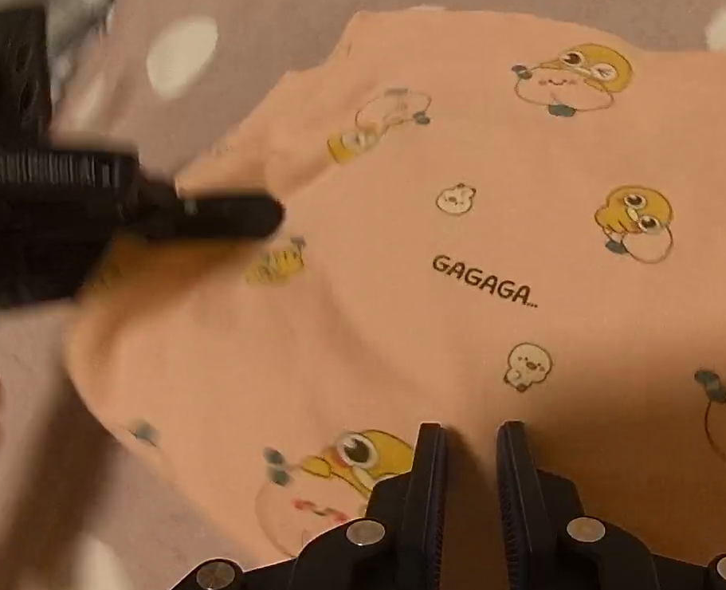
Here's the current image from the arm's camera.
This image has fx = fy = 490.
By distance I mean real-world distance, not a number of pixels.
Give me the direct distance from the spot at (667, 307) to the spot at (312, 226). Tell me briefly.
Answer: I'd say 114 millimeters.
What's the as-the-crow-flies distance from the spot at (411, 53) to the spot at (531, 586)? Tell me briefly.
Answer: I'd say 188 millimeters.
Work out how far the spot at (481, 363) is from the spot at (708, 526). Tell me briefly.
Answer: Just about 68 millimeters.
